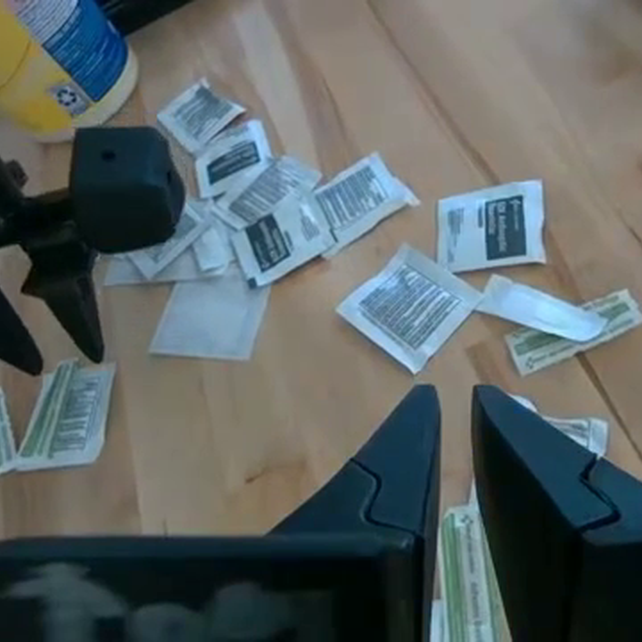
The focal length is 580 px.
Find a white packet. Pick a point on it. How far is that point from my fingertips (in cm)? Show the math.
Where the fingertips would meet: at (466, 415), depth ≈ 10.9 cm
White packet: at (407, 309), depth ≈ 29.4 cm
Forward = object depth - fingertip depth = 29.4 - 10.9 = 18.5 cm
Right of the fingertips ≈ -1.2 cm
Down from the fingertips ≈ -2.2 cm
Distance = √(forward² + right² + down²) = √(18.5² + (-1.2)² + (-2.2)²) = 18.7 cm
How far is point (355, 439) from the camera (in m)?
0.27
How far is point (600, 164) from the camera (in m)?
0.31
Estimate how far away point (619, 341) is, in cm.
26.0
